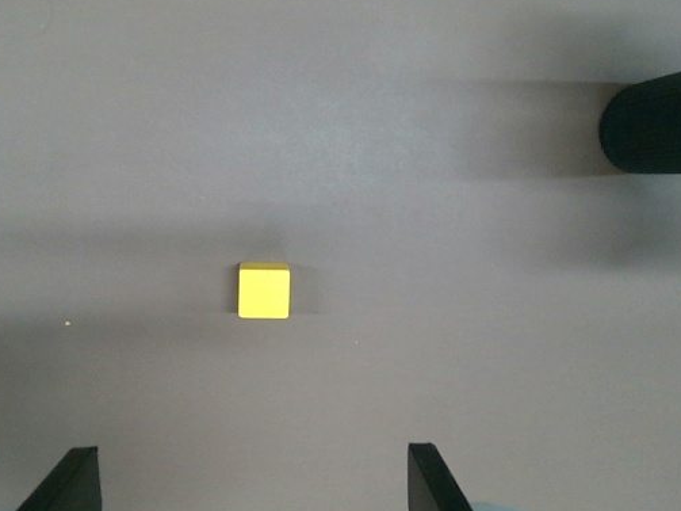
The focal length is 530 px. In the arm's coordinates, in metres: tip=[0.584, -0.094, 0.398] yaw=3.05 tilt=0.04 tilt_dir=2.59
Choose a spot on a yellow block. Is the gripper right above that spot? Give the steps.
Yellow block: pixel (263, 281)
Where the gripper would land: (260, 275)
Error right in the image ≈ 0.004 m
Error up in the image ≈ -0.006 m
Image right, in the arm's axes = (cos(yaw), sin(yaw)) = (cos(3.05), sin(3.05)) = (-0.996, 0.091)
Image up, in the arm's axes = (-sin(yaw), cos(yaw)) = (-0.091, -0.996)
Move = error right × image right + error up × image up = 0.004 × (-0.996, 0.091) + (-0.006) × (-0.091, -0.996) = (-0.003, 0.006) m
Goal = tip + move = (0.584, -0.094) + (-0.003, 0.006) = (0.581, -0.088) m
Length of the move = √((-0.003)² + 0.006²) = 0.007 m
Lined up (within 0.02 m)? 0.007 < 0.02, so yes
